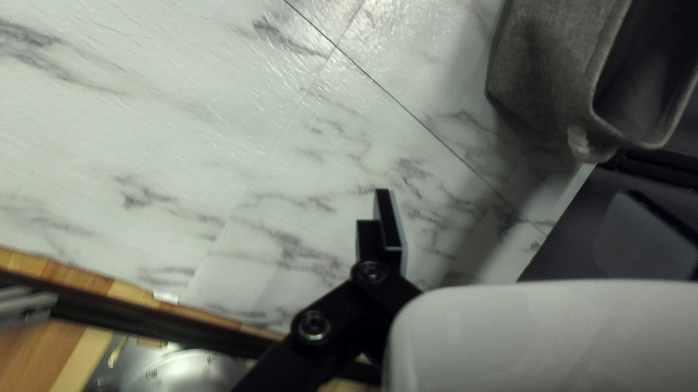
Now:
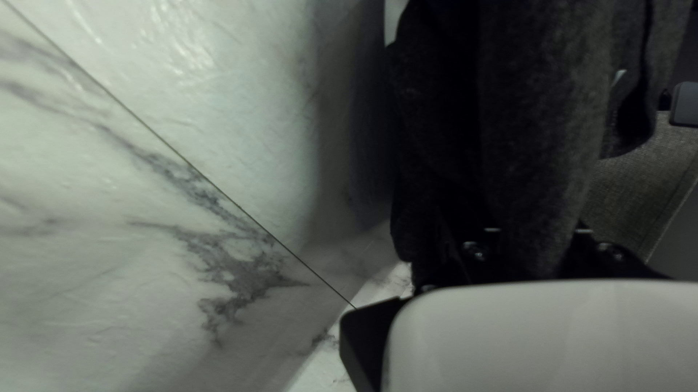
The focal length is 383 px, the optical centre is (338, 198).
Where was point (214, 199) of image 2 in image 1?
out of view
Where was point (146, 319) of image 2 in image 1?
out of view
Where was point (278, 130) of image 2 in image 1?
out of view
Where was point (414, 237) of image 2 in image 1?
moved
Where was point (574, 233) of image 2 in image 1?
on the gripper
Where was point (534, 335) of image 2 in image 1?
on the gripper
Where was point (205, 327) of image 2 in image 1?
out of view
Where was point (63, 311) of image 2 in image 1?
out of view
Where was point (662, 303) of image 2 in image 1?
on the gripper
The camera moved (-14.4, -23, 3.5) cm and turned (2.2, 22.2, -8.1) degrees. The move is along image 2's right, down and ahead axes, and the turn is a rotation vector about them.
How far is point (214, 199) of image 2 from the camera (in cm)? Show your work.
Match in image 1: out of view, so can't triangulate
Depth by eye: about 14.3 cm
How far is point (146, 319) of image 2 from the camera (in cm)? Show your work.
Match in image 1: out of view, so can't triangulate
Depth by eye: about 14.4 cm
